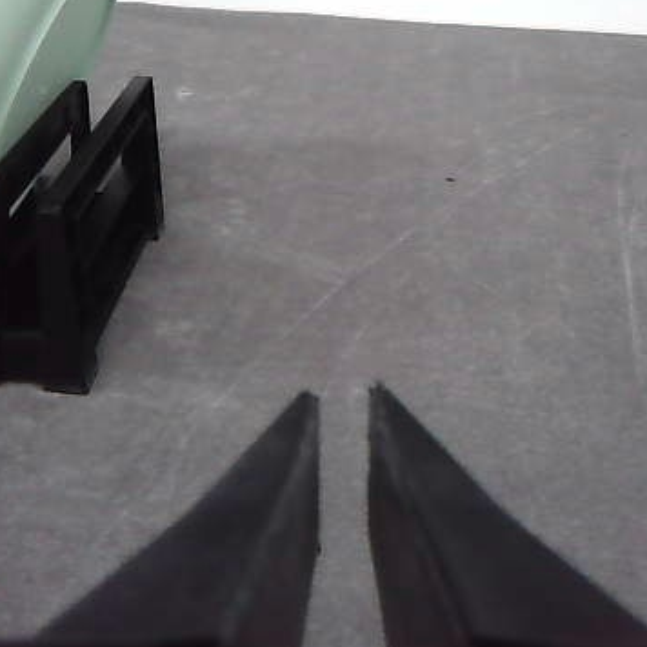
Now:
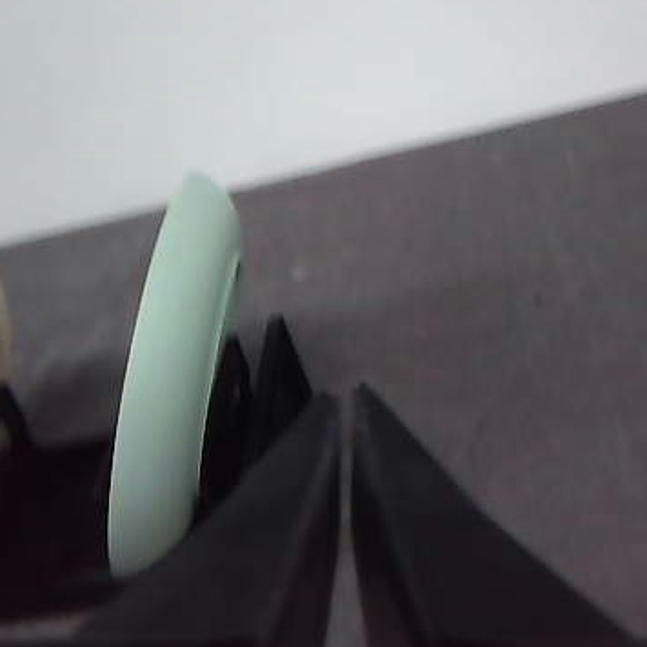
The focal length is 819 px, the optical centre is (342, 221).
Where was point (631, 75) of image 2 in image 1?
[595, 11]
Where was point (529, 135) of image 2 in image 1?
[475, 38]
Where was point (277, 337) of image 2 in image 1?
[137, 98]
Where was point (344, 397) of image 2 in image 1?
[198, 217]
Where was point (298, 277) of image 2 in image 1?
[180, 95]
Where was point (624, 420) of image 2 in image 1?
[523, 311]
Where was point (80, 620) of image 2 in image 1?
out of view
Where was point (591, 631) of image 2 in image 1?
on the gripper
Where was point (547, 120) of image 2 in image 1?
[497, 31]
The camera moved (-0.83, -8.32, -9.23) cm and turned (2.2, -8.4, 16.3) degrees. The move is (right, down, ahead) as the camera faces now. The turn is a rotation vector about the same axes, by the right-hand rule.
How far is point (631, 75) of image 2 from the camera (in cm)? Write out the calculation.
Match in image 1: (595, 11)
Lens distortion: small
Without the rotation = (595, 11) rotated by (-2.2, 8.4, -16.3) degrees = (659, -48)
Shift in y = -48 - 75 = -123 px
Pixels from centre = -48 - 221 = -269 px
Depth = (focal length × move down - pixels from centre × move ahead) / shift = (819 × (-8.32) - (-269) × (-9.23)) / (-123) = (-6814.08 - 2482.87) / (-123) = -9296.95 / (-123) = 75.6 cm
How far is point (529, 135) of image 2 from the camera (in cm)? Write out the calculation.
Match in image 1: (475, 38)
Lens distortion: small
Without the rotation = (475, 38) rotated by (-2.2, 8.4, -16.3) degrees = (544, 18)
Shift in y = 18 - 135 = -117 px
Pixels from centre = 18 - 221 = -203 px
Depth = (focal length × move down - pixels from centre × move ahead) / shift = (819 × (-8.32) - (-203) × (-9.23)) / (-117) = (-6814.08 - 1873.69) / (-117) = -8687.77 / (-117) = 74.3 cm
